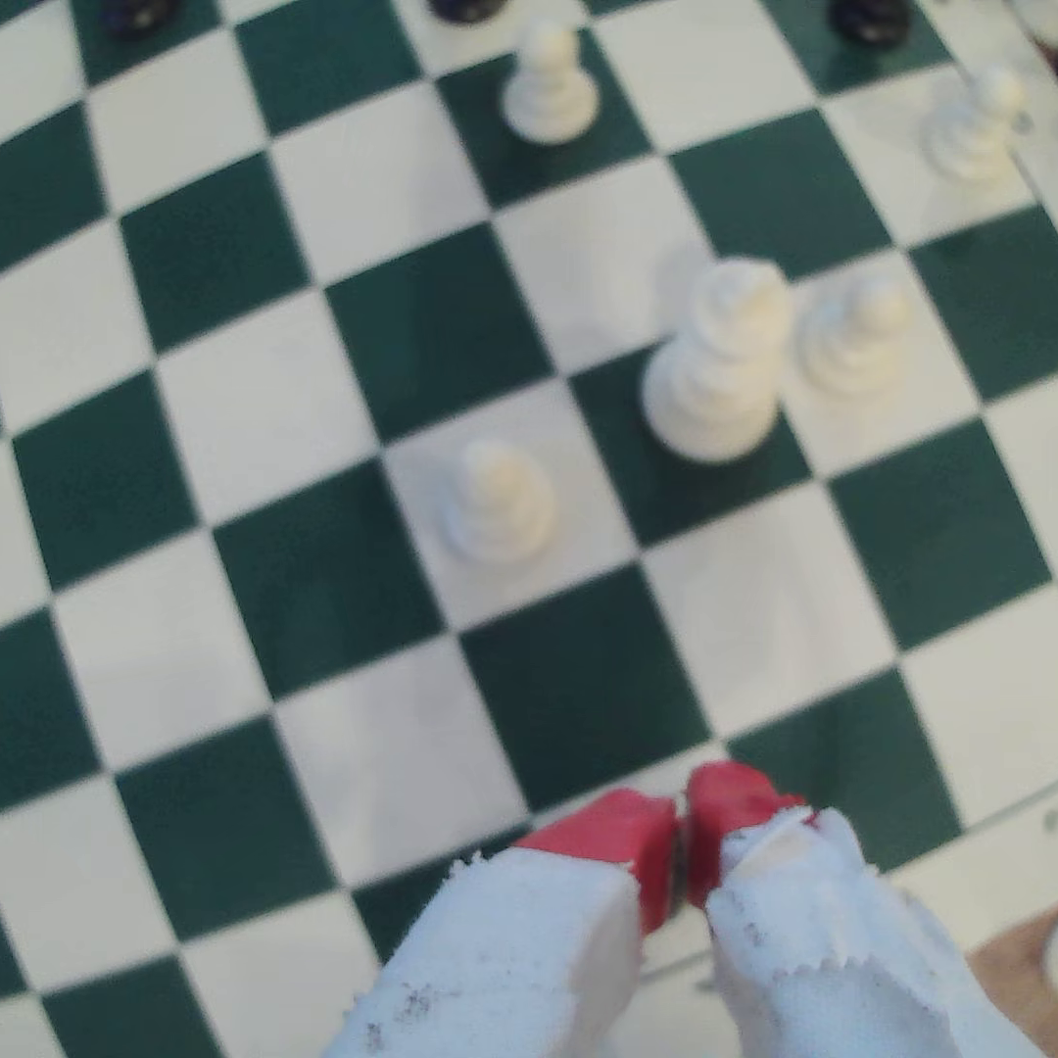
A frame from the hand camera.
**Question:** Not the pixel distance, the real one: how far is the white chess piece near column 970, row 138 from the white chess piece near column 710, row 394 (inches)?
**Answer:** Estimated: 3.3 inches.

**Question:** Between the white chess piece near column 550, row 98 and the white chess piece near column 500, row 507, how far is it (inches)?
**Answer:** I get 3.6 inches.

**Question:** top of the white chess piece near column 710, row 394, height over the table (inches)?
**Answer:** Its top is 1.5 inches up.

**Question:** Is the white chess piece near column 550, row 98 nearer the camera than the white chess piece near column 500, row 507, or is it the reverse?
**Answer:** That's the white chess piece near column 500, row 507.

